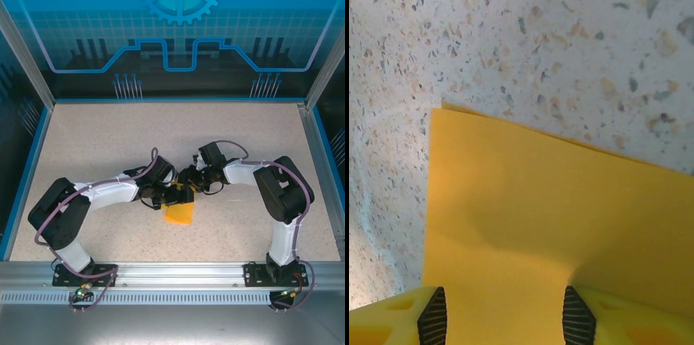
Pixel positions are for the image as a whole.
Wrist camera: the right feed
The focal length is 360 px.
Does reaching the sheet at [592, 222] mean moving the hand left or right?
right
